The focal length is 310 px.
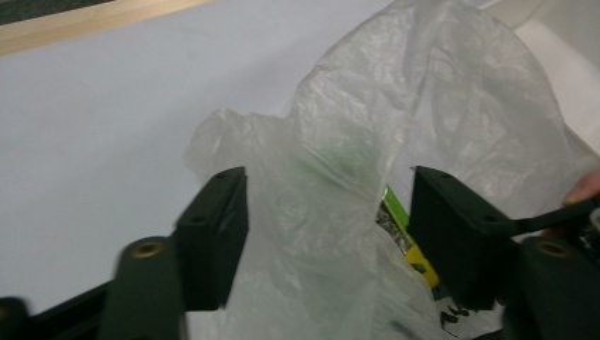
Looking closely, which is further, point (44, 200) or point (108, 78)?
point (108, 78)

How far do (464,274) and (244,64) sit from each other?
30.4 centimetres

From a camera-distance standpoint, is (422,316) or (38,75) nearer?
(422,316)

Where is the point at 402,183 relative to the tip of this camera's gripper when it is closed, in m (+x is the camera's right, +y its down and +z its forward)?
(0.088, 0.005, 0.180)

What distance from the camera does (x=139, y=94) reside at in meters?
0.286

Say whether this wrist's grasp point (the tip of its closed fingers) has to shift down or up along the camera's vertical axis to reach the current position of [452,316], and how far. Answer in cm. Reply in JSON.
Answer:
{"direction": "down", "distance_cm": 10.7}

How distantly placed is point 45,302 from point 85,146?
120mm

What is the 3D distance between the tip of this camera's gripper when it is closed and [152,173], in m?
0.196

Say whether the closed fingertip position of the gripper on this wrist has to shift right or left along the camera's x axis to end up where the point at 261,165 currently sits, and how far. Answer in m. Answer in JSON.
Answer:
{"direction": "left", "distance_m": 0.044}

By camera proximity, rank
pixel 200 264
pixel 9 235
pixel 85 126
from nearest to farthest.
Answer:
pixel 200 264 < pixel 9 235 < pixel 85 126

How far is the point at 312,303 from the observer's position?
0.230 m

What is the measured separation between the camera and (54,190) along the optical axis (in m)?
0.236

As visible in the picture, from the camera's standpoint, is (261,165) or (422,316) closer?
(422,316)

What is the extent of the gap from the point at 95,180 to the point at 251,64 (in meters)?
0.186

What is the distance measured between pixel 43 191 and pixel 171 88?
0.445 feet

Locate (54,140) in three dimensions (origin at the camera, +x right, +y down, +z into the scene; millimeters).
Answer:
(-203, -24, 251)

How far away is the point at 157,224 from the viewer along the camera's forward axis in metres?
0.241

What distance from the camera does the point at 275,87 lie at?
1.060 ft

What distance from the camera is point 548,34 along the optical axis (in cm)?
49.0

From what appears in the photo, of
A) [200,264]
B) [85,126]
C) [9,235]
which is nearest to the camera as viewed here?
[200,264]

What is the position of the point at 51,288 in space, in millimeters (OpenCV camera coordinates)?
(-171, 81, 210)

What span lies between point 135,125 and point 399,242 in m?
0.251

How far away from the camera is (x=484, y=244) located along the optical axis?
0.069 metres

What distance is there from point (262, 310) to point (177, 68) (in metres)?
0.240

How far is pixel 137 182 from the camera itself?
0.826 feet

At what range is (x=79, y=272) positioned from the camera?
0.712 ft

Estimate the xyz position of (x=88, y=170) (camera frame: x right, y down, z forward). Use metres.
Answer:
(-0.171, 0.000, 0.247)
